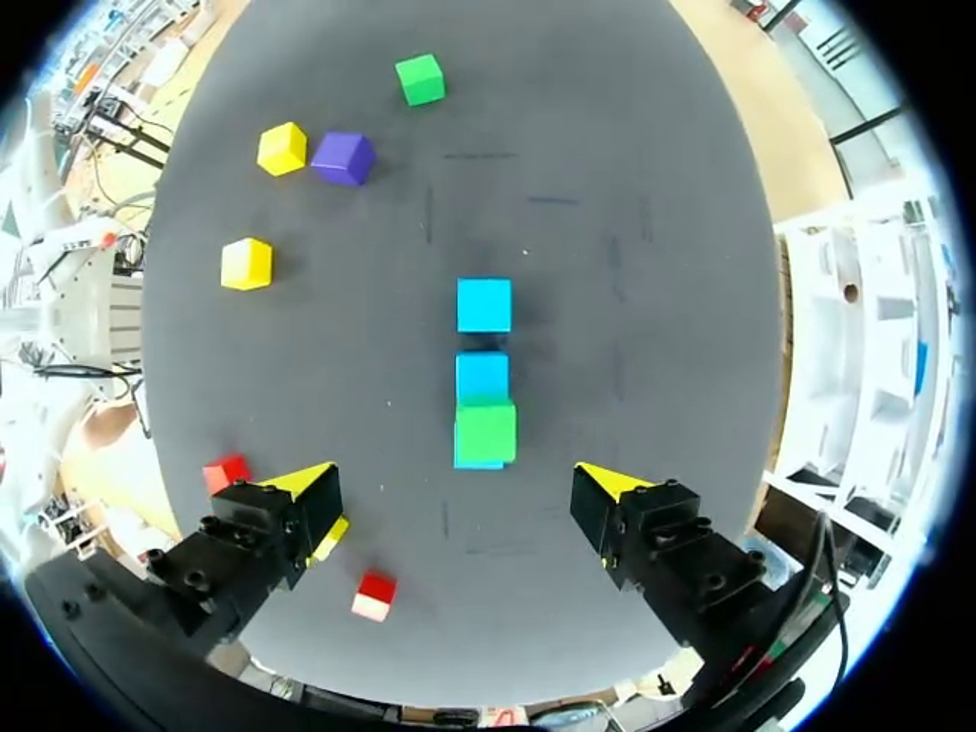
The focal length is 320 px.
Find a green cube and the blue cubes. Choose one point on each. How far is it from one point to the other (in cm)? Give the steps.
Green cube: pixel (487, 430), depth ≈ 15.5 cm
Blue cubes: pixel (487, 302), depth ≈ 18.1 cm
Difference across the image ≈ 6.7 cm
Depth difference = 18.1 − 15.5 = 2.6 cm
Straight-line distance = √(difference across the image² + depth difference²) = √(6.7² + 2.6²) = 7.2 cm
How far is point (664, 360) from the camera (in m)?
0.211
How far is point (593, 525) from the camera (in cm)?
8.6
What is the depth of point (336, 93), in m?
0.196
